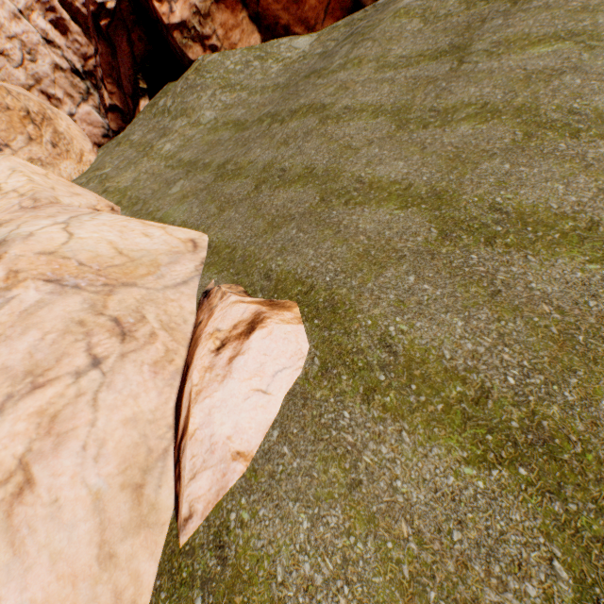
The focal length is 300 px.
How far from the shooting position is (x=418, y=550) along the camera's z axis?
2908mm

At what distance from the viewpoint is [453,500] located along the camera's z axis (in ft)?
10.0

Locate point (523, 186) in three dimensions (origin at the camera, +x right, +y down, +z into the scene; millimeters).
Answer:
(3790, -1980, 5172)

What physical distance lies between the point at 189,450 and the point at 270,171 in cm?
812

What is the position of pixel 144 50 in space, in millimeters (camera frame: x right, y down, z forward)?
(-13170, -21081, 25312)

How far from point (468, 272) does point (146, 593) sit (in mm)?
5697

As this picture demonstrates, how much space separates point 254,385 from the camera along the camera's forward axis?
4.39 meters

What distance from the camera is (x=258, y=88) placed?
55.8 ft

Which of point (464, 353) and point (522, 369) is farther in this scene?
point (464, 353)

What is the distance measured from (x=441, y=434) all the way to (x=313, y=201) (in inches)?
221

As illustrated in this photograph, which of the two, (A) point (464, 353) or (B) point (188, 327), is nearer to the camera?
(A) point (464, 353)

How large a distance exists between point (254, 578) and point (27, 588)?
2.59m

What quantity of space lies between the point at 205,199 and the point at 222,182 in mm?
890

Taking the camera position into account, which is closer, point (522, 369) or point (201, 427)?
point (522, 369)

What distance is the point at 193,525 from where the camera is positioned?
11.9 ft

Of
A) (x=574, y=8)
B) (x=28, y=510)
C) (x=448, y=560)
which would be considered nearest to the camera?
(x=448, y=560)

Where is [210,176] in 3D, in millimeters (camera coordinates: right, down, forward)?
(-3560, -4925, 11805)

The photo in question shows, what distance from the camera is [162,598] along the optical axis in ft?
10.6

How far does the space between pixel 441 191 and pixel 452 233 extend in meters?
1.25

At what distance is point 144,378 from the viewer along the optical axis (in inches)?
207

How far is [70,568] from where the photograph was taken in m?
3.42

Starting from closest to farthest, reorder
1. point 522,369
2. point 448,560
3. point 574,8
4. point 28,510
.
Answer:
1. point 448,560
2. point 522,369
3. point 28,510
4. point 574,8

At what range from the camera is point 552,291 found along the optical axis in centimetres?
393
